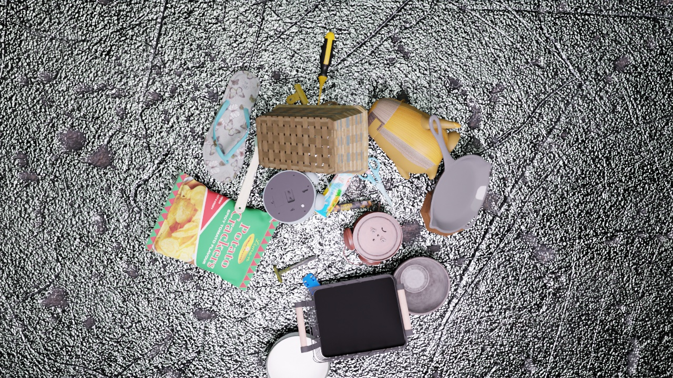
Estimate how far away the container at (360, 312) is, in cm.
107.7
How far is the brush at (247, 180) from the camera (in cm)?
112.1
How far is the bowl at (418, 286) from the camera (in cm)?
118.8
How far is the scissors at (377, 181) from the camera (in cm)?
118.1
